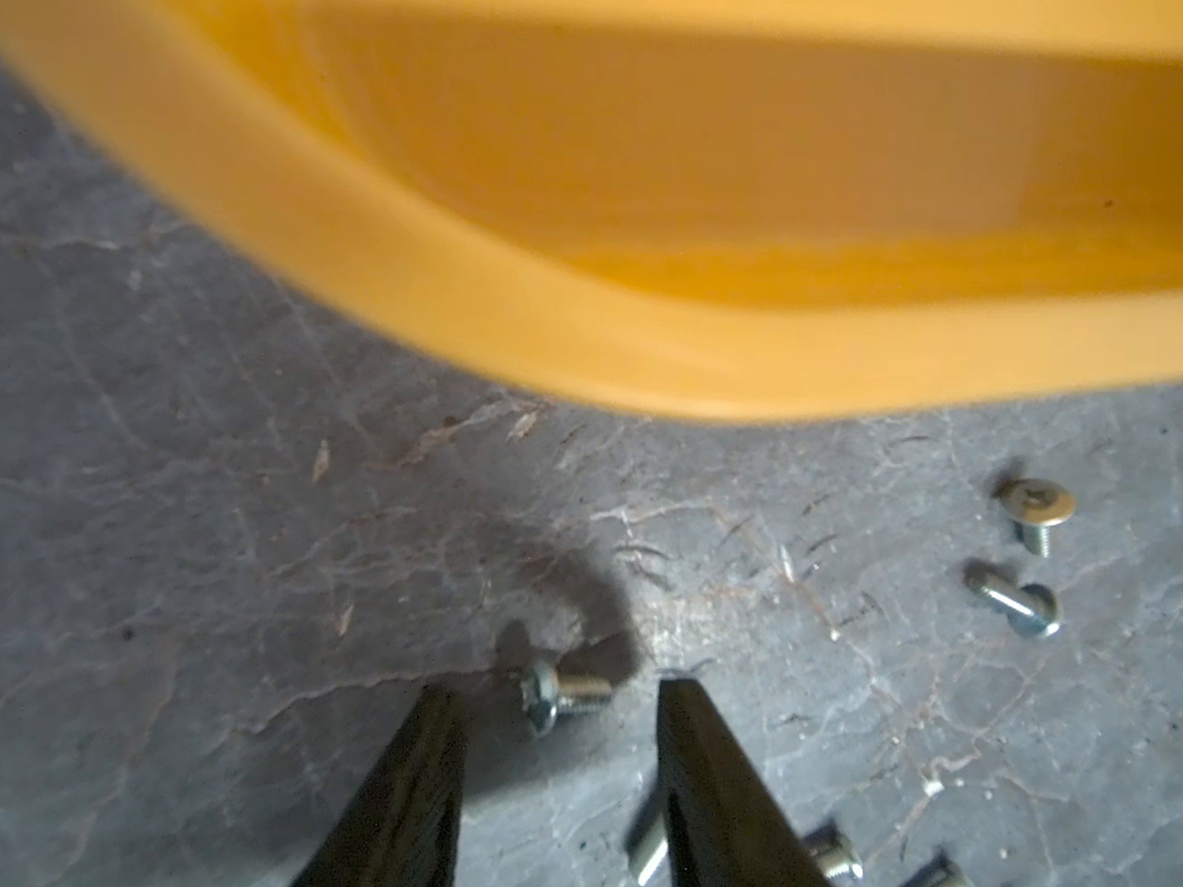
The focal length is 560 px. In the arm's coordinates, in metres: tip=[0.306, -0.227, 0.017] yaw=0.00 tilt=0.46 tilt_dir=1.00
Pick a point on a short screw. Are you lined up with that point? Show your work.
Short screw: at (1038, 501)
Going straight down, the gripper lands at: (544, 701)
Error right in the image ~ 0.105 m
Error up in the image ~ 0.028 m
Image right, in the arm's axes = (cos(yaw), sin(yaw)) = (cos(0.00), sin(0.00)) = (1.000, 0.000)
Image up, in the arm's axes = (-sin(yaw), cos(yaw)) = (0.000, 1.000)
Move = error right * image right + error up * image up = 0.105 * (1.000, 0.000) + 0.028 * (0.000, 1.000) = (0.105, 0.028) m
Target = tip + move = (0.306, -0.227) + (0.105, 0.028) = (0.411, -0.199) m
Length of the move = sqrt(0.105**2 + 0.028**2) = 0.109 m
Lined up (within 0.02 m)? 0.109 >= 0.02, so no
